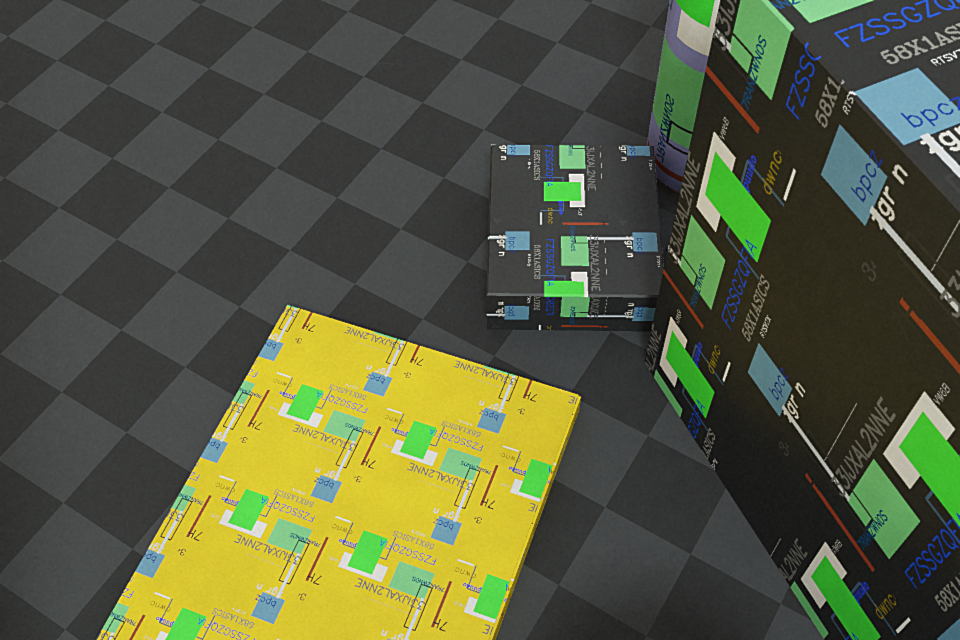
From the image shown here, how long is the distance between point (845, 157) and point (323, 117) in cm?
32.9

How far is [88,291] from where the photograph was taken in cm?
48.3

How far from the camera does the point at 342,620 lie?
1.262 feet

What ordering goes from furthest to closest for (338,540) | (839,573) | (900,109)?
(338,540) → (839,573) → (900,109)

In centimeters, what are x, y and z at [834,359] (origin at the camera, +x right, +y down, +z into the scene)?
(10.3, 1.2, 30.9)

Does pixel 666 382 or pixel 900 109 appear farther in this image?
pixel 666 382

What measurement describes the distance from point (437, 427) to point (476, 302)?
7.2cm

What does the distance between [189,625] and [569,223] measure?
0.738 feet

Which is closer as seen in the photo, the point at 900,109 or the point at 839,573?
the point at 900,109

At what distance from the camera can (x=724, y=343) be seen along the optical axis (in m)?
0.375

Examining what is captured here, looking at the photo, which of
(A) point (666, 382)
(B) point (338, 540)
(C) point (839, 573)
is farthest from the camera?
(A) point (666, 382)

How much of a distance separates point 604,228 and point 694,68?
0.077 metres

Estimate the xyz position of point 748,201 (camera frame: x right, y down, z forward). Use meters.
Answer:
(0.081, -0.036, 0.322)

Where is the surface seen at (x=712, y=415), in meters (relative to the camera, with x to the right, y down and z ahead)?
(0.089, 0.037, 0.408)

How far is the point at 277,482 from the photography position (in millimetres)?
416

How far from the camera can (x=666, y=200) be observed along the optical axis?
19.94 inches

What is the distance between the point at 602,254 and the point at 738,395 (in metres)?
0.102

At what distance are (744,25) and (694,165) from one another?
0.065 meters

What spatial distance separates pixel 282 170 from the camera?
52.2 cm

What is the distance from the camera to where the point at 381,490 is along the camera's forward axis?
413 millimetres

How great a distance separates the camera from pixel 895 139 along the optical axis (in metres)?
0.248

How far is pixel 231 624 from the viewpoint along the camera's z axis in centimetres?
38.5

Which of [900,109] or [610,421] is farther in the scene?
[610,421]
